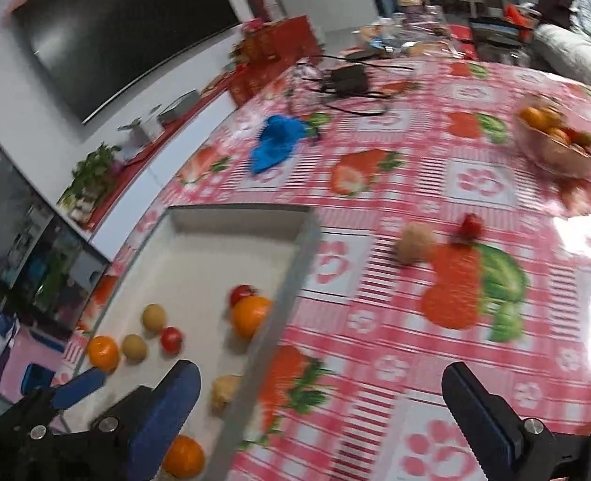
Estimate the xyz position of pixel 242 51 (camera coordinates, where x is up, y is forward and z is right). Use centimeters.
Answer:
(166.9, 214.0, -49.5)

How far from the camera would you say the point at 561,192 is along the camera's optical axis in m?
0.197

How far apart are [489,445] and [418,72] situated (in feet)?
1.937

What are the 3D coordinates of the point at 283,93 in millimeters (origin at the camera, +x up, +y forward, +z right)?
(303, 545, -28)

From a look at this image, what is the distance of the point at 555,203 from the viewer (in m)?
0.193

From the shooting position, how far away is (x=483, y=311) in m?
0.166

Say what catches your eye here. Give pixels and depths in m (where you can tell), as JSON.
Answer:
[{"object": "bowl", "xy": [562, 145]}, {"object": "worktop", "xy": [458, 263], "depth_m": 0.197}]

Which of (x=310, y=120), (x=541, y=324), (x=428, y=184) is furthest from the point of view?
(x=310, y=120)

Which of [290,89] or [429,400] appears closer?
[429,400]

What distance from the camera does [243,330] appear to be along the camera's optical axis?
0.195 metres

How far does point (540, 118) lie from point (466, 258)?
200 mm

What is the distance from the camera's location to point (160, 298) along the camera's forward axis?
287 mm

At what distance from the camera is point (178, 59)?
6.143 feet

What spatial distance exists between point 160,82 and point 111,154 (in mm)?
764

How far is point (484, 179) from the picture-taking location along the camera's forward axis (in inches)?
9.50

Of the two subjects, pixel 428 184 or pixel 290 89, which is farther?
pixel 290 89

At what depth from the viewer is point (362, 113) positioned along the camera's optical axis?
1.284ft

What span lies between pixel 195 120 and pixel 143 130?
1.236 feet
